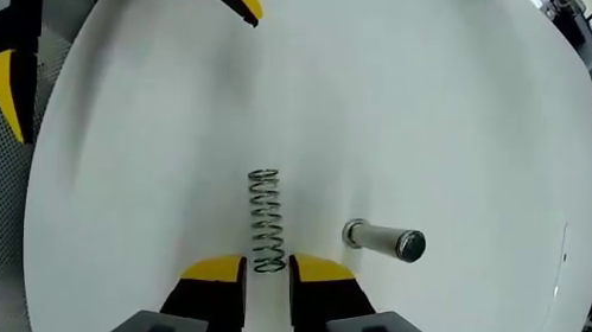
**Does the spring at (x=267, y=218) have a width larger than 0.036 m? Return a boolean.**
False

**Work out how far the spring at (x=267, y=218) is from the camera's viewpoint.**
0.127 m.

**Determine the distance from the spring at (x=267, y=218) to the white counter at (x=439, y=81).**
0.159 m.

